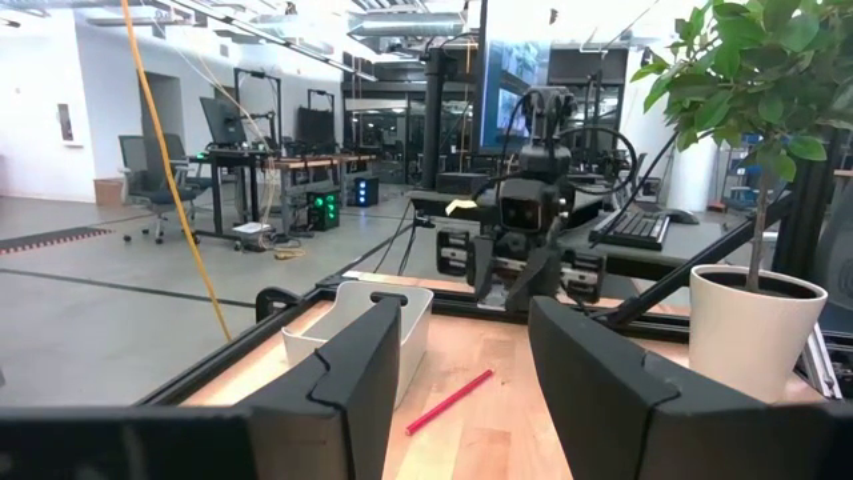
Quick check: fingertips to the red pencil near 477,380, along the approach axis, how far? I'd say 34.5 centimetres.
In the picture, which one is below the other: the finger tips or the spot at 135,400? The spot at 135,400 appears below the finger tips in the picture.
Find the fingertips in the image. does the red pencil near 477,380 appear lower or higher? In the image, the red pencil near 477,380 appears lower than the fingertips.
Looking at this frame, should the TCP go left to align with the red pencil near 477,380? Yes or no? no
